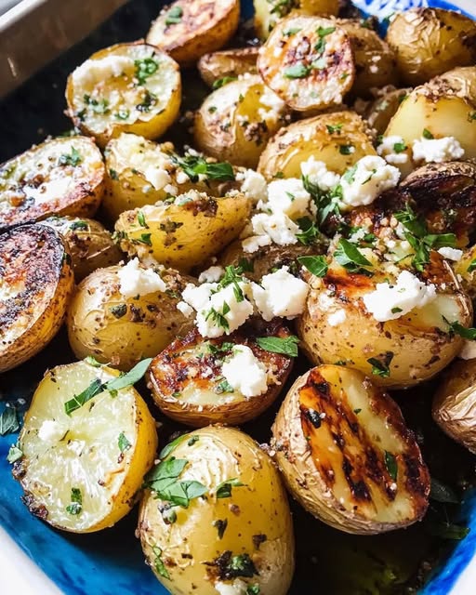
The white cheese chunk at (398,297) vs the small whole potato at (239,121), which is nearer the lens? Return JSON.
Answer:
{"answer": "white cheese chunk"}
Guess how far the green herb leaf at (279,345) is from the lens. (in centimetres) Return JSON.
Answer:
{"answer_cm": 32.9}
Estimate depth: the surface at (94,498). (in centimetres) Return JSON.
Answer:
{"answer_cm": 30.9}
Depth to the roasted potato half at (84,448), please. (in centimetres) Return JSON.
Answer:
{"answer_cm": 31.5}
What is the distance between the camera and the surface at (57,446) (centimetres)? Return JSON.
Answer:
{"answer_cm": 32.0}
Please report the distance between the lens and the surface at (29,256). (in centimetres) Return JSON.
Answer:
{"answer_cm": 34.0}
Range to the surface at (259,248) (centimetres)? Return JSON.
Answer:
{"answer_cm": 35.2}
